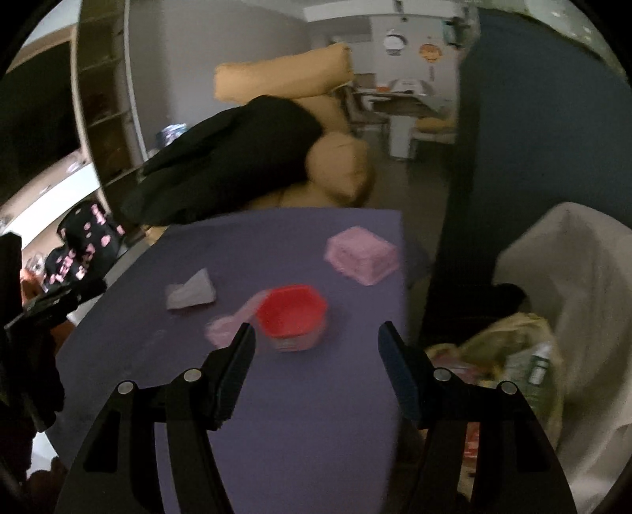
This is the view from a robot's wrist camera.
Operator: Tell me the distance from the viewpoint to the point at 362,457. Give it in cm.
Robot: The z-distance from the camera to the point at 362,457 is 13.9 centimeters.
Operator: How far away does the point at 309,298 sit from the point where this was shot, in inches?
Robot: The range from the camera to the point at 309,298 is 9.4 inches.
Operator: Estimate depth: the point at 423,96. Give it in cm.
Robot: The point at 423,96 has a depth from the camera of 172.8 centimeters.
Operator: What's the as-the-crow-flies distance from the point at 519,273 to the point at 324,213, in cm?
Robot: Going straight from the point at 519,273 to the point at 324,213 covers 37.2 centimeters.
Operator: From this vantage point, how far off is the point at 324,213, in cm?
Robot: The z-distance from the camera to the point at 324,213 is 44.3 centimeters.
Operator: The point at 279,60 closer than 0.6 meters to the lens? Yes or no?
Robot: No
